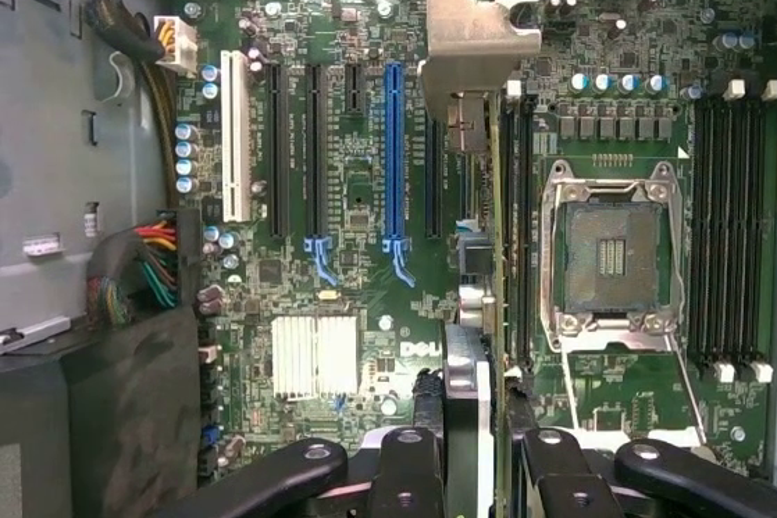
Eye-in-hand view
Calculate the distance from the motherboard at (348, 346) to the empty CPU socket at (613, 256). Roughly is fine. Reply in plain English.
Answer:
The actual distance between the motherboard and the empty CPU socket is close to 150 millimetres.
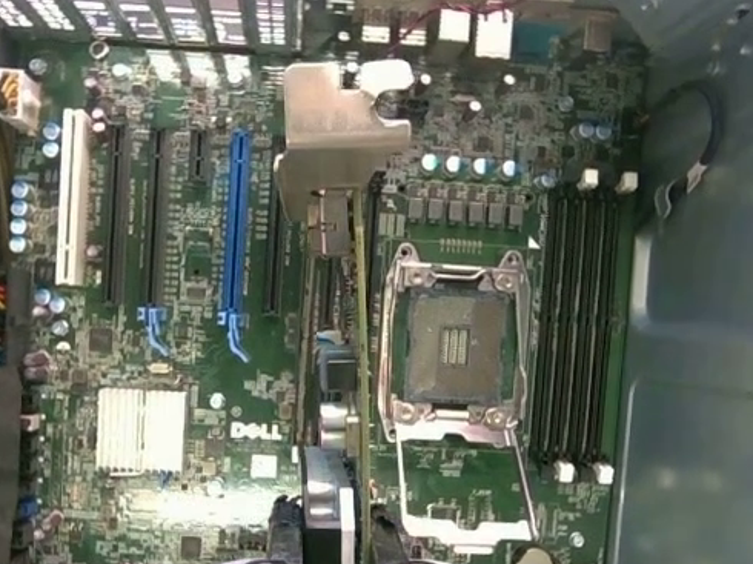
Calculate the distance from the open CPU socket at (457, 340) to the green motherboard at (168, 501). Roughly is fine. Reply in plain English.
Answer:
The actual distance between the open CPU socket and the green motherboard is close to 173 millimetres.
